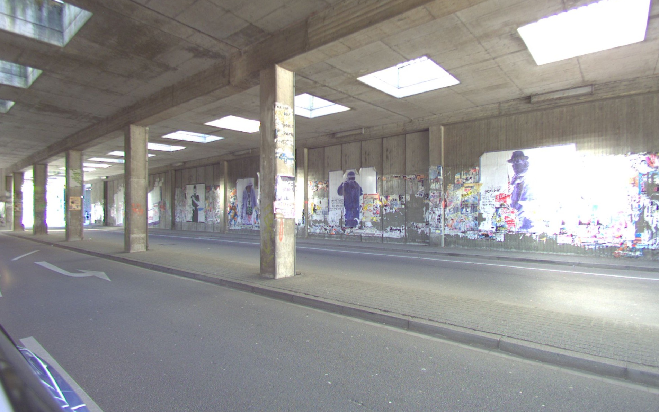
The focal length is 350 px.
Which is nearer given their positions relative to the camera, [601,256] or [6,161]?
[601,256]

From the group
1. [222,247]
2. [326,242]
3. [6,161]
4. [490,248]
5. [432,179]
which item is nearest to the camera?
[490,248]

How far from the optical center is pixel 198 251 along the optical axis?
41.9ft

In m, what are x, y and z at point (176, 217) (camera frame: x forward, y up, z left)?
(26.33, -0.88, 11.72)

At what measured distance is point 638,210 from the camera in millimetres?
9621

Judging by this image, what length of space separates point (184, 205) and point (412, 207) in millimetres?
18453

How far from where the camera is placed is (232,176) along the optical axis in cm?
2165

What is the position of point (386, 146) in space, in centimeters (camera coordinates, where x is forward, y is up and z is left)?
(1465, 245, -243)

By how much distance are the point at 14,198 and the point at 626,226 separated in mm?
34570

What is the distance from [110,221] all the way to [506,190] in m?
37.2

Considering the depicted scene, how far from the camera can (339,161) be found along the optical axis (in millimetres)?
16323

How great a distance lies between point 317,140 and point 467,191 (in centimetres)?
752

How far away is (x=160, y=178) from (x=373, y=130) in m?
20.8

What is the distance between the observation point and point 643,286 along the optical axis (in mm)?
6612

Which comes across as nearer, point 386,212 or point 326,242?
point 386,212

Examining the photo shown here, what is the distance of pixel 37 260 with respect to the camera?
1072cm

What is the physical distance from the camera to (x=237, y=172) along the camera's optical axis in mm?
21400

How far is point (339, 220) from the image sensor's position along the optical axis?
16.3 m

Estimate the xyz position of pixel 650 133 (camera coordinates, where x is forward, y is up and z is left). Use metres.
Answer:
(9.46, 1.91, -8.67)

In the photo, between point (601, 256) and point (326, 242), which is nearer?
point (601, 256)

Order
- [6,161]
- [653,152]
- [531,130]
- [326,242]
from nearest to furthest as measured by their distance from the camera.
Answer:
[653,152] < [531,130] < [326,242] < [6,161]

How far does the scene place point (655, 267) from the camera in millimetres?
8501

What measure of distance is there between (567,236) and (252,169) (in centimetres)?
1565
